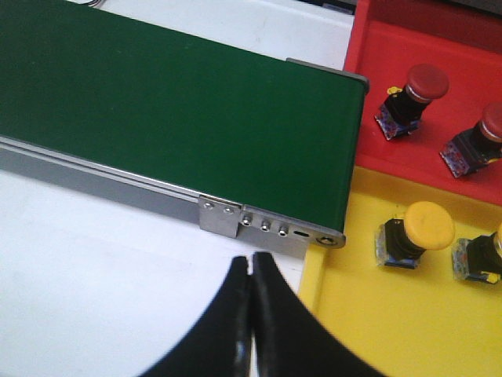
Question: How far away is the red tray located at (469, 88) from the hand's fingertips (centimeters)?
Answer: 44.2 centimeters

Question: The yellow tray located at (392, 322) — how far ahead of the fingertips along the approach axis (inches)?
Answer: 6.5 inches

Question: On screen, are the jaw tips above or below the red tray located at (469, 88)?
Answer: below

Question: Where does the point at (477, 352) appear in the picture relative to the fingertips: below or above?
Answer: below

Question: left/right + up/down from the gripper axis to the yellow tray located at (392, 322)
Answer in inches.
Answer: right by 4.5 inches, down by 6.0 inches

